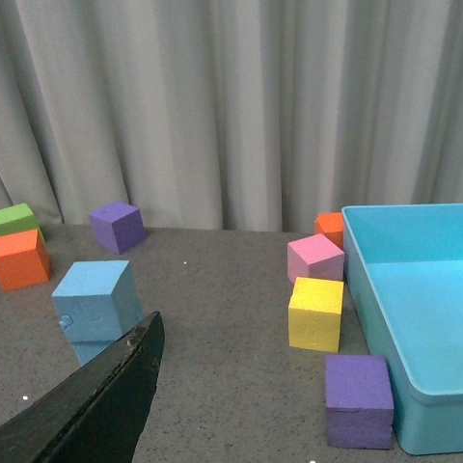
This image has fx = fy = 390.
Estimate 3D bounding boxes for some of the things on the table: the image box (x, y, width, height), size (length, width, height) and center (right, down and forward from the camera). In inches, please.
1. purple cube: [325, 355, 69, 94]; [2.4, 2.3, 2.4]; [4.6, 6.4, 13.7] in

